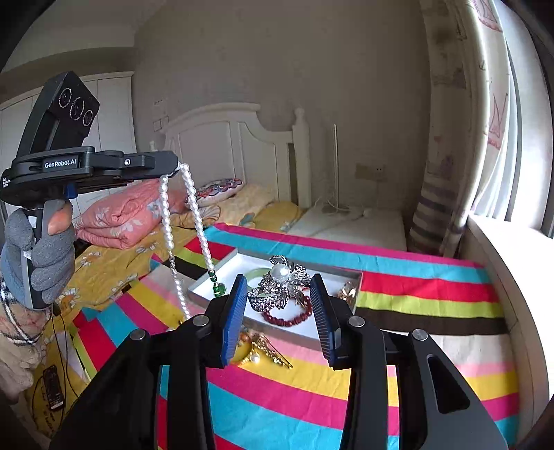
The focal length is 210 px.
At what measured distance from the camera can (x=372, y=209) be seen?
106.4 cm

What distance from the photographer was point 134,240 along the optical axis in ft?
3.24

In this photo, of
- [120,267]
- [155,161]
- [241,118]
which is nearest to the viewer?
[155,161]

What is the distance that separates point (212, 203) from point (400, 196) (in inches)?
40.62

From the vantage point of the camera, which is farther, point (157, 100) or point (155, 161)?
point (157, 100)

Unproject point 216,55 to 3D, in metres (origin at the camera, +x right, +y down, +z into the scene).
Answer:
(-0.449, -1.242, 1.100)

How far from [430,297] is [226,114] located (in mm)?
1418

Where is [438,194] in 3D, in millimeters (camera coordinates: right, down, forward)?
(620, -134, 652)

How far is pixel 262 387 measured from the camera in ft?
0.74

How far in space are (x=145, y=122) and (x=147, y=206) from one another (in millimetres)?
1241

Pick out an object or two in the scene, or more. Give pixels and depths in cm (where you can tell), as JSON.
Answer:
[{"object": "necklace", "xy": [194, 207]}, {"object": "bed", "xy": [114, 256], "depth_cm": 90.2}, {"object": "striped cloth", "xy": [398, 305], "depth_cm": 32.2}, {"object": "pearl", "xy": [280, 271], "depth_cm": 13.7}, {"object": "red bead bracelet", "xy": [289, 317]}, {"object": "white tray", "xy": [204, 289], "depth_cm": 40.6}]

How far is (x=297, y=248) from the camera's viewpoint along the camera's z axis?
1.779 feet

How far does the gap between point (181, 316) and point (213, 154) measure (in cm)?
130.6

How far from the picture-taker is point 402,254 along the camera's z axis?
0.46m

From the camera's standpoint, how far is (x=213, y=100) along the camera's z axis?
126.6 cm

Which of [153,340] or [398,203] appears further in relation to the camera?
[398,203]

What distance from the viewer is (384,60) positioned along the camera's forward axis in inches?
29.12

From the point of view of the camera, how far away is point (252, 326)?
0.31 metres
